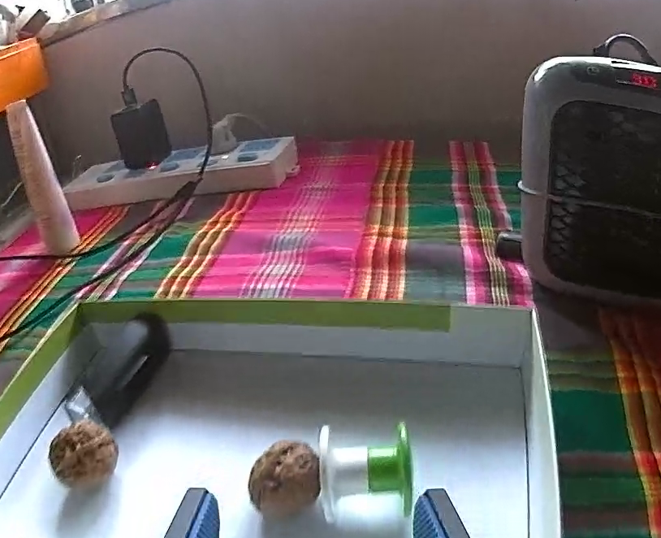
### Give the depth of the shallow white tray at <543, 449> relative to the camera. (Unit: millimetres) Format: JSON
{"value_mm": 153}

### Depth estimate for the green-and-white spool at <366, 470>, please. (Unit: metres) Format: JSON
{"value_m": 0.158}

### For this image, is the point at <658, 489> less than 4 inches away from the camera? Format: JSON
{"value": false}

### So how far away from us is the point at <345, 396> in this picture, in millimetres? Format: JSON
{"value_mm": 218}

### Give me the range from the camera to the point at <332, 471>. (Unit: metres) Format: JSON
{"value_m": 0.156}

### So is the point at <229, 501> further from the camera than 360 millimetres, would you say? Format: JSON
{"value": false}

